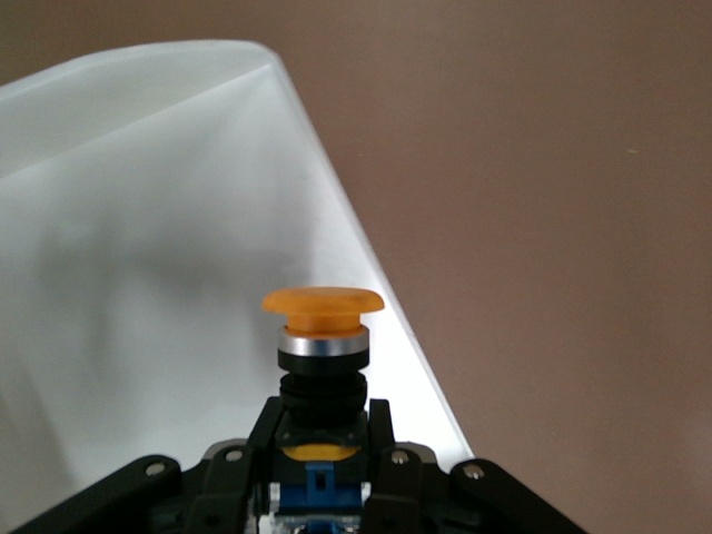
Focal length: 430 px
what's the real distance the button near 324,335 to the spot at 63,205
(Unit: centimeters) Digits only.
21.1
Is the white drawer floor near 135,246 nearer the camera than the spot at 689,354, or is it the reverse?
white drawer floor near 135,246
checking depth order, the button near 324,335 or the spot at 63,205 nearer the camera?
button near 324,335
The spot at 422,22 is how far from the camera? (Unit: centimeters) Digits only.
42.0
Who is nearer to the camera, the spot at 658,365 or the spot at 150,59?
spot at 150,59
